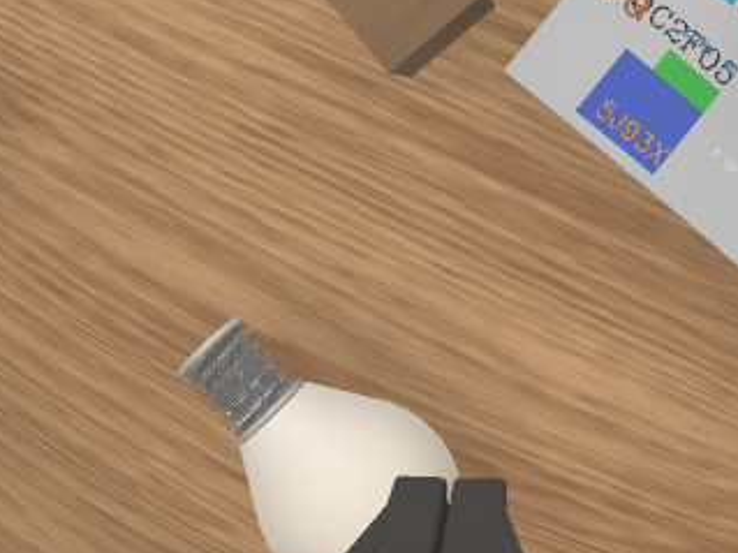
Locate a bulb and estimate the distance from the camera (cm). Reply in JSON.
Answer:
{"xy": [311, 450], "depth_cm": 18.1}

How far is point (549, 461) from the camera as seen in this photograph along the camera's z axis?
0.708 ft

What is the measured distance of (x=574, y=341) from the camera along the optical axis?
20.5cm

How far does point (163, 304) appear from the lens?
0.234 m

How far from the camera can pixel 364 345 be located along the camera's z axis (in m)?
0.220
